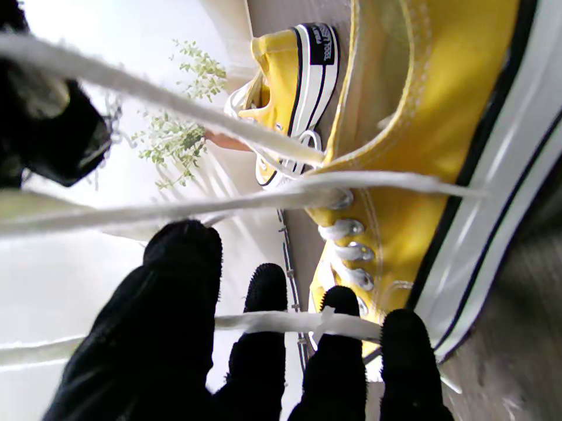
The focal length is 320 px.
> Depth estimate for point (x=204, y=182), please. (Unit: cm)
48.2 centimeters
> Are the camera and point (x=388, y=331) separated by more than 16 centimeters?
No
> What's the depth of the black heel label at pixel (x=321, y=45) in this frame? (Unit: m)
0.245 meters
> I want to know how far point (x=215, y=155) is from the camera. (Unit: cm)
50.3 centimeters
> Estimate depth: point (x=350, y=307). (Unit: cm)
12.3 centimeters
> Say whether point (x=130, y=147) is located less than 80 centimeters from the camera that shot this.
Yes
